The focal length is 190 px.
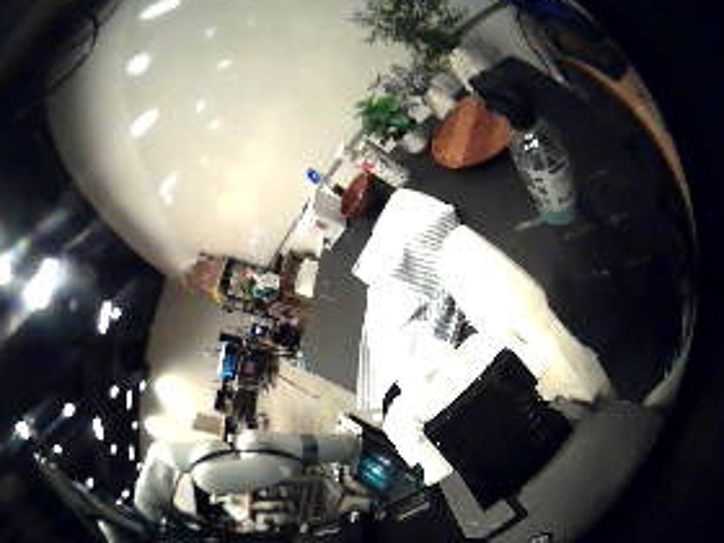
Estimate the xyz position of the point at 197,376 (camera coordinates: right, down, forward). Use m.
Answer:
(-4.172, 2.777, 3.608)

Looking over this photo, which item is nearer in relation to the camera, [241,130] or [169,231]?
[241,130]

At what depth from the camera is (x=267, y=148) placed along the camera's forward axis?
2.688ft

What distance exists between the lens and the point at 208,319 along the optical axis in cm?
433.0

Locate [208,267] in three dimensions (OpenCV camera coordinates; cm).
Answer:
(-186.9, -4.5, 196.3)

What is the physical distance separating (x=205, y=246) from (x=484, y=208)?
2677 millimetres

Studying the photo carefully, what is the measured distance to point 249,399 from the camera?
3829 mm

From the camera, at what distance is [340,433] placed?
0.512m

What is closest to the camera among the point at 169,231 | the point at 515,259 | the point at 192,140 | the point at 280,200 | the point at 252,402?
the point at 515,259

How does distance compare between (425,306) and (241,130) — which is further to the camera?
(241,130)

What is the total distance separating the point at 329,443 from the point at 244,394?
5.108 metres

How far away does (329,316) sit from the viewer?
73.0 centimetres

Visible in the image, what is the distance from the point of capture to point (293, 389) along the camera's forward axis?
2.661m

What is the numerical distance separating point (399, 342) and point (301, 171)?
3.246 feet

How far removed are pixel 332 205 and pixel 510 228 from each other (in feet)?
2.520

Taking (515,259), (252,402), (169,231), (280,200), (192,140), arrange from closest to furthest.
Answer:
(515,259)
(192,140)
(280,200)
(169,231)
(252,402)

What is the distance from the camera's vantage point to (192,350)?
379.7 cm

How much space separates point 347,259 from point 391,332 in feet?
1.297

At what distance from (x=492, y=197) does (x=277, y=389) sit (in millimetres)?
4160

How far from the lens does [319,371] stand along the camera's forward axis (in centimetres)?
66.0

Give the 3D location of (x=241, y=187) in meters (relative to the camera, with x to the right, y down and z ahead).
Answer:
(-0.776, -0.557, 1.076)

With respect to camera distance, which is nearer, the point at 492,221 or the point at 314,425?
the point at 492,221

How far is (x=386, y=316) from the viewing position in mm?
458
